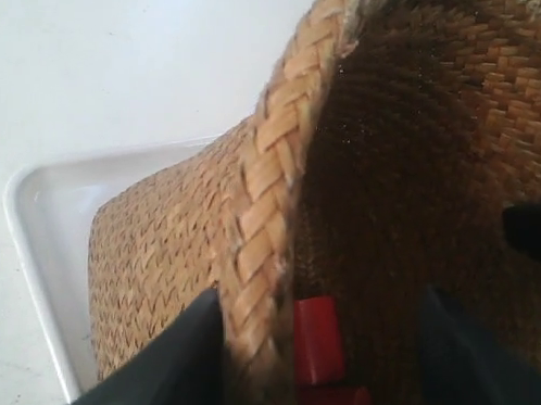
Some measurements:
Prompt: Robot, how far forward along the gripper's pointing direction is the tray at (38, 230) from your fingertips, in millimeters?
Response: The axial distance from the jaws to the tray at (38, 230) is 200 millimeters.

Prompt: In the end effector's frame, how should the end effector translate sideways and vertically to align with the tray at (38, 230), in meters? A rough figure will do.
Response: The sideways and vertical offset from the gripper's axis to the tray at (38, 230) is 0.17 meters to the left and 0.07 meters down.

